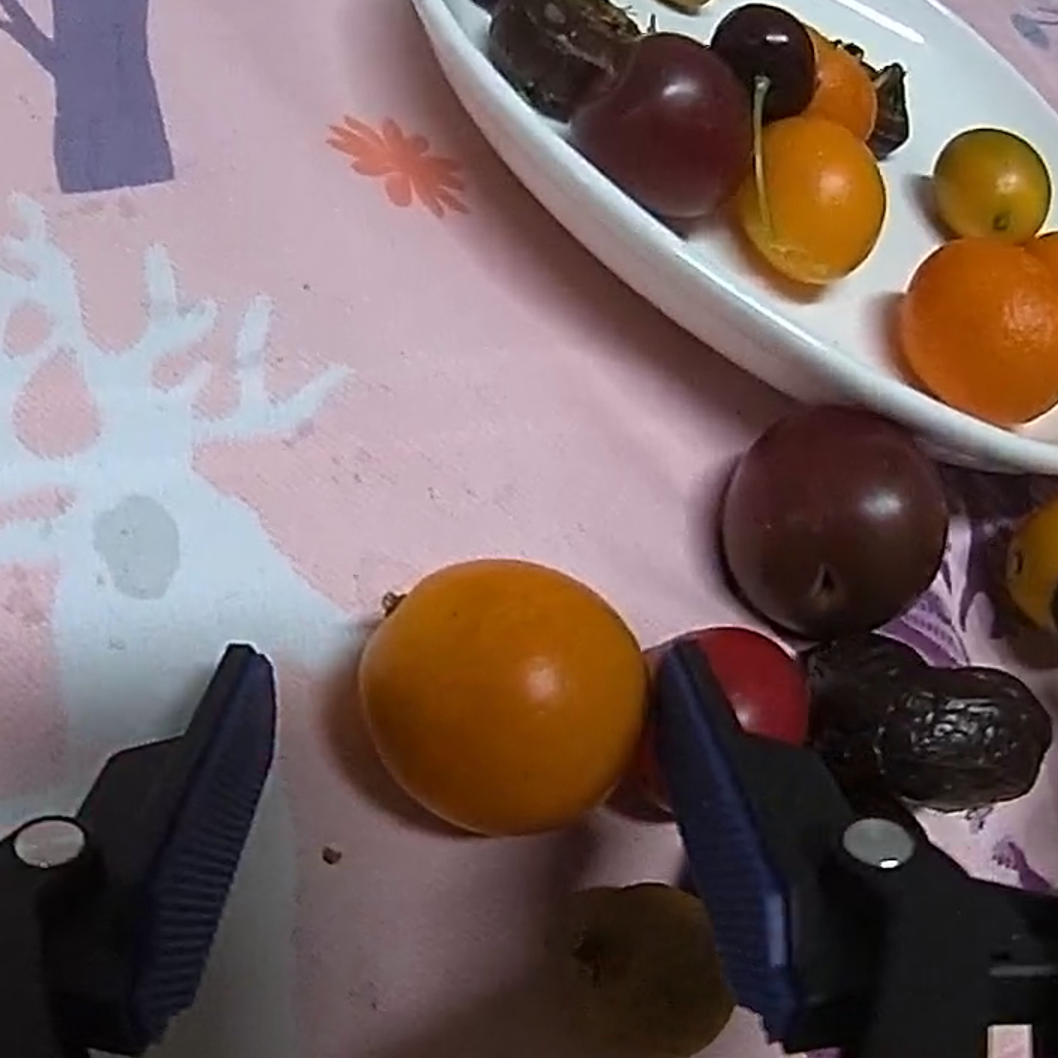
Panning a tight window horizontally from the orange fruit near (502, 698) toward the plum near (832, 520): is that a pan to the right or left?
A) right
B) left
A
If the plum near (832, 520) is to end up where the orange fruit near (502, 698) is now, must it go left or right in the camera view?
A) right
B) left
B
